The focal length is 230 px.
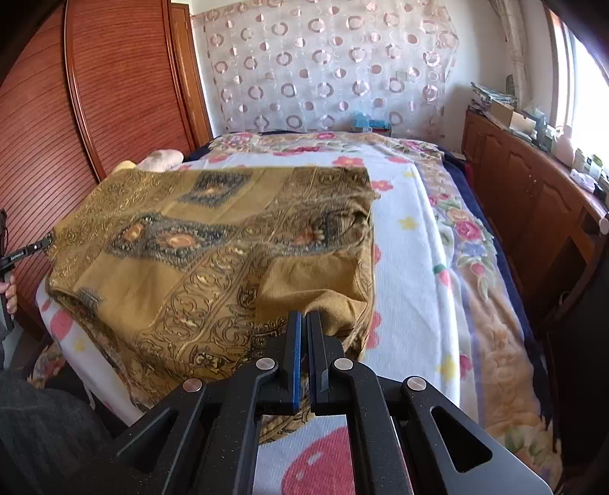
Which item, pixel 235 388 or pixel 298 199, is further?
pixel 298 199

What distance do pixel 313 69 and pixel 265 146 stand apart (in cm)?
98.1

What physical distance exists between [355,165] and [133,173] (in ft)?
1.560

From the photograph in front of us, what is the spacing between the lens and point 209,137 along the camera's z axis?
2.028 meters

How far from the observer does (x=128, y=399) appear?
0.123 metres

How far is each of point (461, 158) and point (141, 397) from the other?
219.5 cm

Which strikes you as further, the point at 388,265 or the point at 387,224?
the point at 387,224

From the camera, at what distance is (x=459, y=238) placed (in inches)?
22.82

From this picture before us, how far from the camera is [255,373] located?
0.071 meters

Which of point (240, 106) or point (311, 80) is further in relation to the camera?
point (240, 106)

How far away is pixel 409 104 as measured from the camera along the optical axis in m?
1.452

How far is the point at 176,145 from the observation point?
113.0 cm

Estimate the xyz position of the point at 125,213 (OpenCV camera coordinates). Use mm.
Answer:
(-312, -81, 321)

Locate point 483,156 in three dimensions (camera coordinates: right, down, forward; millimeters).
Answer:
(1284, -734, 1183)

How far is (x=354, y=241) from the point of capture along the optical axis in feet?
0.649

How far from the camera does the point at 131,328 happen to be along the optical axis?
140mm

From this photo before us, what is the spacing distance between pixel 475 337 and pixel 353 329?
0.417 metres

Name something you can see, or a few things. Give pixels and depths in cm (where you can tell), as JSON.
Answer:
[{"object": "floral bed", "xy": [415, 244], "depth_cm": 21.0}, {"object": "gold cloth", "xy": [198, 244], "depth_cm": 22.7}, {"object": "curtain", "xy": [327, 61], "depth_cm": 138.6}, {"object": "wooden cabinet", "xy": [533, 198]}]
